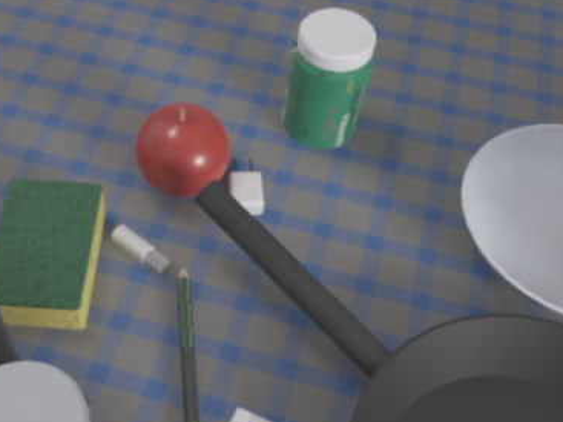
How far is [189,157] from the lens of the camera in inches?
21.24

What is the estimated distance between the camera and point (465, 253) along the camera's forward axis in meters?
0.587

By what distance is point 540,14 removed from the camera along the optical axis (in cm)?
77.4

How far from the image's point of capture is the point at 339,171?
62.4 cm

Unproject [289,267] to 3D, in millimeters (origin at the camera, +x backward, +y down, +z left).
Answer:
(-490, 38, -4)

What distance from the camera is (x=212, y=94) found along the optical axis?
0.662 m

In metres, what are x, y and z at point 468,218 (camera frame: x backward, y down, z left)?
(-0.555, 0.006, -0.136)

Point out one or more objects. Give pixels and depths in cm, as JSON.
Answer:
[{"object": "sponge", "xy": [46, 252], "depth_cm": 50.5}, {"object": "jar", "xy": [329, 77], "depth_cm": 56.5}, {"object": "plug", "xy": [140, 249], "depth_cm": 54.0}]

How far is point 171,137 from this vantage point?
1.768 feet

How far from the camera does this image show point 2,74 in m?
0.650

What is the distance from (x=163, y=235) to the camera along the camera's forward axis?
0.566m
